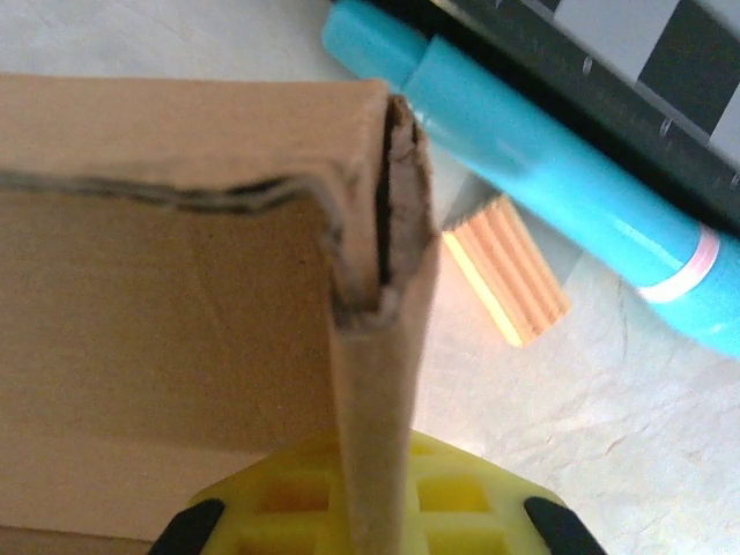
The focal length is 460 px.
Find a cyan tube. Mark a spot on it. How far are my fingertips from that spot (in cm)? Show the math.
Where the fingertips would meet: at (371, 450), depth ≈ 9.3 cm
Cyan tube: at (682, 266), depth ≈ 18.2 cm
Ahead = object depth − fingertip depth = 18.2 − 9.3 = 8.9 cm
Right of the fingertips ≈ 12.7 cm
Down from the fingertips ≈ -4.0 cm
Distance = √(ahead² + right² + down²) = √(8.9² + 12.7² + (-4.0)²) = 16.0 cm
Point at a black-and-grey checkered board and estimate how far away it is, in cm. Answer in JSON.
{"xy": [674, 49], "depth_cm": 16.7}
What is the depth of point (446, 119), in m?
0.166
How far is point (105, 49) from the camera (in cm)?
16.3
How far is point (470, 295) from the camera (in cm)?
20.2
